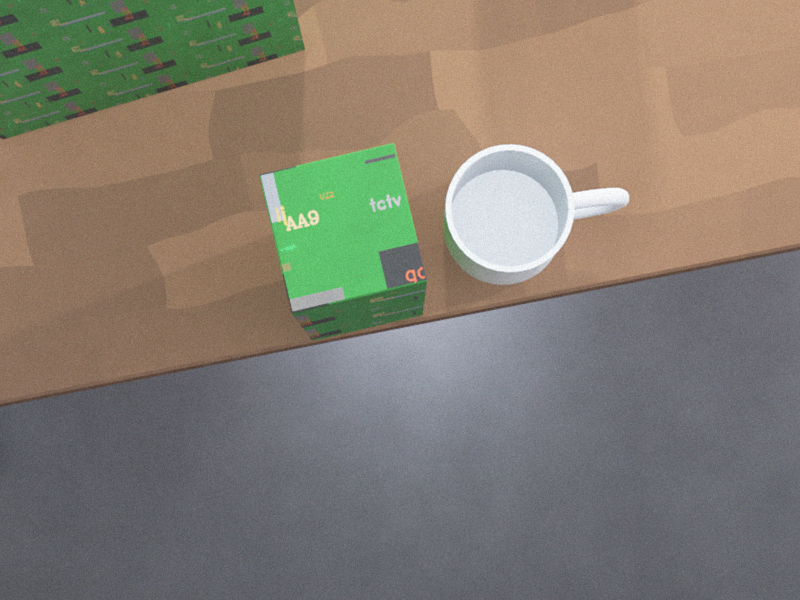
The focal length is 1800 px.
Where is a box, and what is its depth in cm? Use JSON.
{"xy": [346, 242], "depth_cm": 90.0}
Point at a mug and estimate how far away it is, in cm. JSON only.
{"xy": [515, 213], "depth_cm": 111.1}
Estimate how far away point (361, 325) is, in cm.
107.7
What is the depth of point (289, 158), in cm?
111.8
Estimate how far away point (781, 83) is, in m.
1.122
